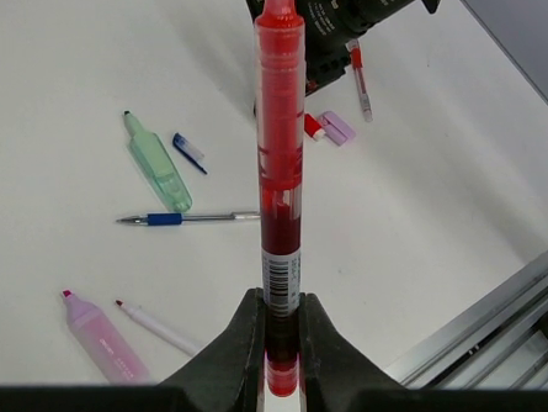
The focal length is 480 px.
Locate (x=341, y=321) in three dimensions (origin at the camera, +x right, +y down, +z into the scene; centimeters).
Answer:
(6.2, 10.5, 43.0)

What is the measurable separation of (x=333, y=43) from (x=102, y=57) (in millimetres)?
231

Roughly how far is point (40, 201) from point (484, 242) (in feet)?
1.497

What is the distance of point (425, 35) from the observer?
0.706 meters

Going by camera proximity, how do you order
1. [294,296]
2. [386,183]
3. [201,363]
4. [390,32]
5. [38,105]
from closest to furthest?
1. [201,363]
2. [294,296]
3. [38,105]
4. [386,183]
5. [390,32]

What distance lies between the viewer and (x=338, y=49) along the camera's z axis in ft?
1.477

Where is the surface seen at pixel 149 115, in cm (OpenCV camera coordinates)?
(-12.0, -8.7, 47.6)

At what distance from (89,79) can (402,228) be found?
13.65 inches

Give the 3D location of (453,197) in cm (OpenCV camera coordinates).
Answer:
(21.2, -0.9, 55.8)

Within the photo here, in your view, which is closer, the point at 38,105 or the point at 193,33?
the point at 38,105

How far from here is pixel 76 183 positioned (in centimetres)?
41.6

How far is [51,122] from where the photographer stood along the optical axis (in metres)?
0.437

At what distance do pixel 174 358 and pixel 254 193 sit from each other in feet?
0.575

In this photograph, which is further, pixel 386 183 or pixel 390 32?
pixel 390 32

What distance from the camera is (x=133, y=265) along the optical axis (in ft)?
1.296

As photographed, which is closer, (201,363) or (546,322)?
(201,363)

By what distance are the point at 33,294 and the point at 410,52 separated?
0.558m

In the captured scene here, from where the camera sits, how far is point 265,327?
4.99 inches

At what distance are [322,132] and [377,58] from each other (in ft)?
0.597

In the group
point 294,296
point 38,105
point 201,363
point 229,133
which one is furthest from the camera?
point 229,133

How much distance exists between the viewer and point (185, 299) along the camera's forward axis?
0.394 metres

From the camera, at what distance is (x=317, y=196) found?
49.3cm

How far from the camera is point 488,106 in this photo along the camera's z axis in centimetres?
67.0
